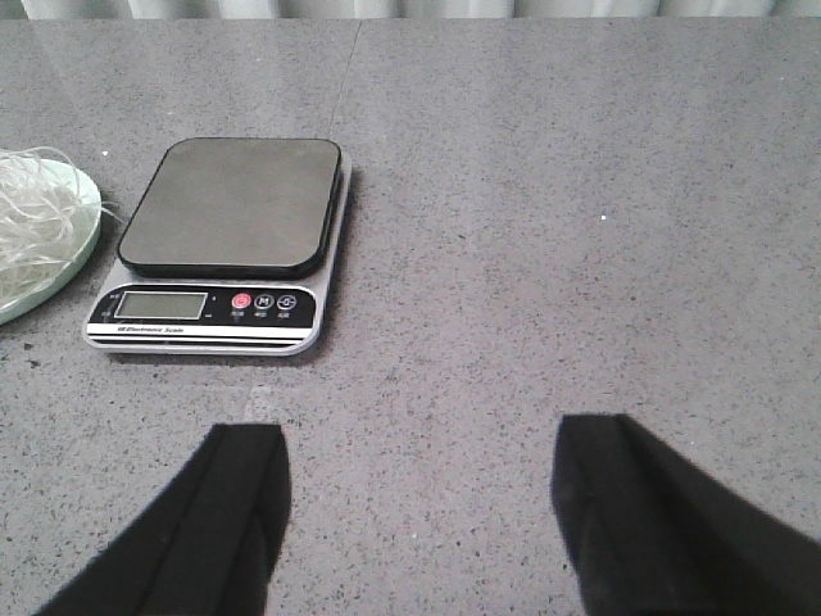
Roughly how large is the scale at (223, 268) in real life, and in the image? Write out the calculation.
True size ≈ 14.3 cm
Opposite edges: (119, 243), (337, 248)
Size in the image = √((337 − 119)² + (248 − 243)²) = 218 px
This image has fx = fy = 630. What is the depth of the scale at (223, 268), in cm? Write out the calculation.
Depth = focal length × true size / size in the image = 630 × 14.3 / 218 = 41.3 cm
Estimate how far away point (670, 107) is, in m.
0.574
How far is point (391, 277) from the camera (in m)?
0.442
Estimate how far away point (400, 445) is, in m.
0.353
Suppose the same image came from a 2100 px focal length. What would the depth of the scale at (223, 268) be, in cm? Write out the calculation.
Depth = focal length × true size / size in the image = 2100 × 14.3 / 218 = 137.8 cm
